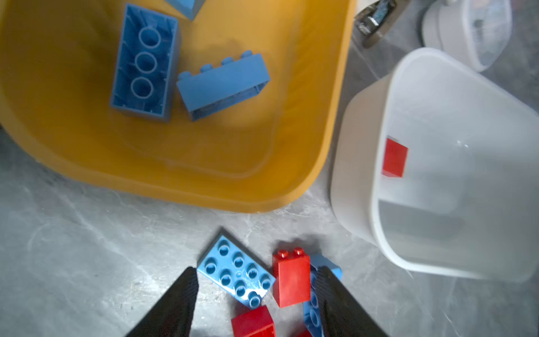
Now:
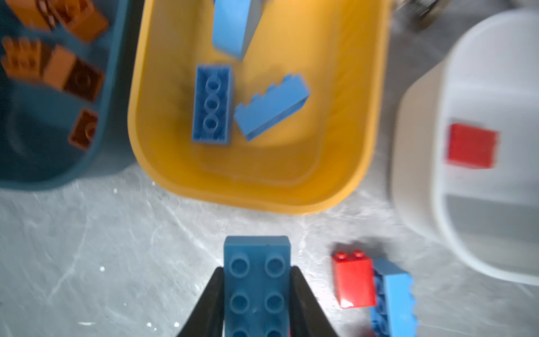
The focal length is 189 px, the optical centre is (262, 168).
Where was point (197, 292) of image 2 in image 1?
[104, 311]
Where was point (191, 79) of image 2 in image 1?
[116, 23]
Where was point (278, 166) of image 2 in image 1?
[226, 156]
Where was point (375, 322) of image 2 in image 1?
[307, 315]
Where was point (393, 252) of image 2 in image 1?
[326, 248]
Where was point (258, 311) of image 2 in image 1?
moved
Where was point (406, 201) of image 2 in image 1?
[345, 202]
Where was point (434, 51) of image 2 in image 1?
[373, 71]
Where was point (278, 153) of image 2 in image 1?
[227, 141]
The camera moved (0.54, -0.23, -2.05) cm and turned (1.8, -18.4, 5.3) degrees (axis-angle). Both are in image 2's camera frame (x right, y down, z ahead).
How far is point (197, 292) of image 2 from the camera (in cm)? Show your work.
In image 1: (104, 311)
Lens distortion: small, but non-square pixels can throw off triangulation
Depth by eye ≈ 18.3 cm
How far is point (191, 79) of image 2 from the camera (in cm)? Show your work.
In image 1: (116, 23)
Lens distortion: small, but non-square pixels can throw off triangulation
Depth by eye ≈ 18.8 cm
